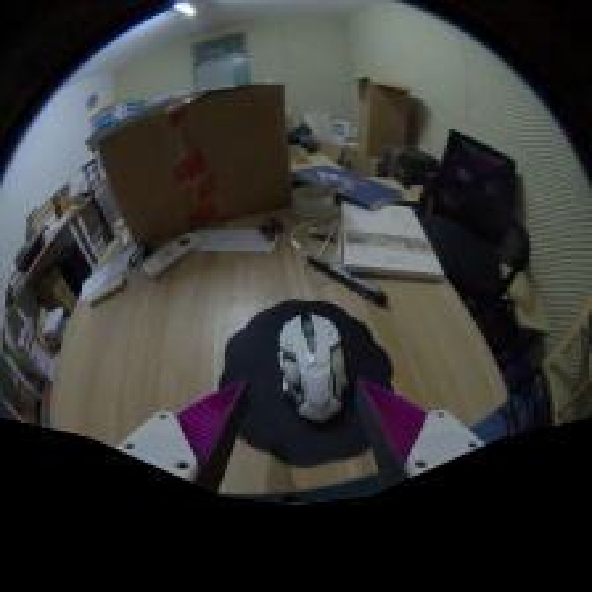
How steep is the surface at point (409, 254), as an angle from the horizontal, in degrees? about 1 degree
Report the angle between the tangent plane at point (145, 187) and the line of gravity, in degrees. about 1 degree
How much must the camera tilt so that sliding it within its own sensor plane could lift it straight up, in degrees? about 48 degrees
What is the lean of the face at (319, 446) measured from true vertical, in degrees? about 88 degrees
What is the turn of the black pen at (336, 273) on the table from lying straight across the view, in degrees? about 45 degrees
